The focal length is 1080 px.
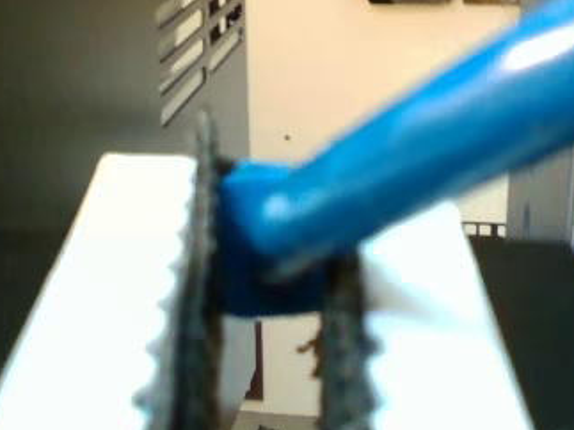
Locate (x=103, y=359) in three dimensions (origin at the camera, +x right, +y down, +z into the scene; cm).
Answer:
(-1.3, 1.0, 7.8)

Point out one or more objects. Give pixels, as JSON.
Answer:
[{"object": "bright blue cable", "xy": [571, 55]}]

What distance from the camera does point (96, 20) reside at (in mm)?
401

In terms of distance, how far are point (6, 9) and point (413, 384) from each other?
10.97 inches

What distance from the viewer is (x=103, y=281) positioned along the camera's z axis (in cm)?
8.7

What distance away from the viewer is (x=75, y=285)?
0.087 meters

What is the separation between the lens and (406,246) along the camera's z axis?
9.4 centimetres

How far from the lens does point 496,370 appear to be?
0.078 metres

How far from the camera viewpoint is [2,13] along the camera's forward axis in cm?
32.6

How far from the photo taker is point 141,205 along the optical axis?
0.325 ft

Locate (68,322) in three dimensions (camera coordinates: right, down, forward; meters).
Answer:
(-0.016, 0.008, 0.082)

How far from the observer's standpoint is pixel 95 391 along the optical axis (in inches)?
2.94
